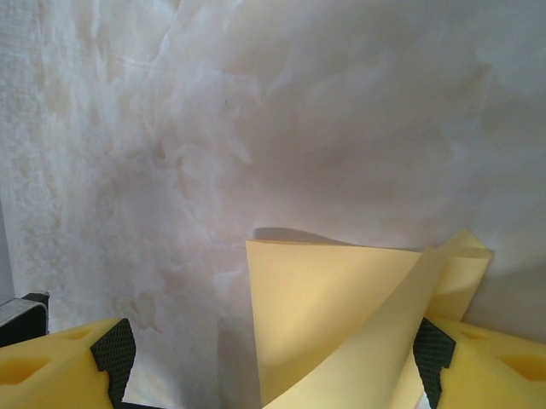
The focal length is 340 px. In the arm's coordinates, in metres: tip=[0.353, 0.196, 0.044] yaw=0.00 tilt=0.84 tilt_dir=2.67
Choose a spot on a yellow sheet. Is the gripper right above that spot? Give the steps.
Yellow sheet: pixel (339, 310)
Going straight down, the gripper lands at: (337, 303)
Offset right in the picture ≈ 0.000 m
Offset up in the picture ≈ -0.002 m
Picture right, in the arm's axes = (cos(yaw), sin(yaw)) = (cos(0.00), sin(0.00)) = (1.000, 0.000)
Picture up, in the arm's axes = (-sin(yaw), cos(yaw)) = (0.000, 1.000)
Move = offset right × picture right + offset up × picture up = 0.000 × (1.000, 0.000) + (-0.002) × (0.000, 1.000) = (0.000, -0.002) m
Goal = tip + move = (0.353, 0.196) + (0.000, -0.002) = (0.353, 0.194) m
Length of the move = √(0.000² + (-0.002)²) = 0.002 m
Lined up (within 0.02 m)? 0.002 < 0.02, so yes
